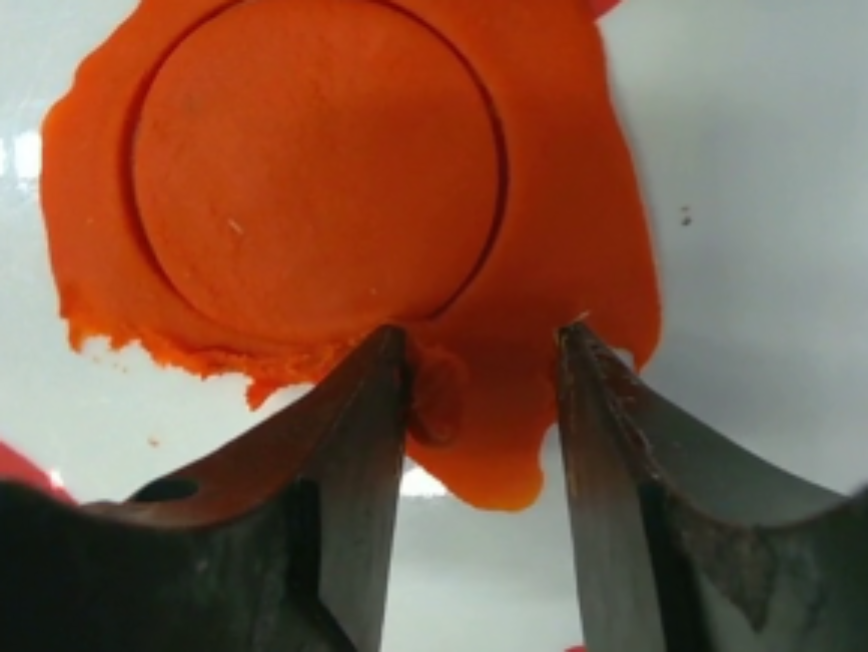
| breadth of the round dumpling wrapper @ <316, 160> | 6.5 centimetres |
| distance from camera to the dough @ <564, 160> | 14.2 centimetres |
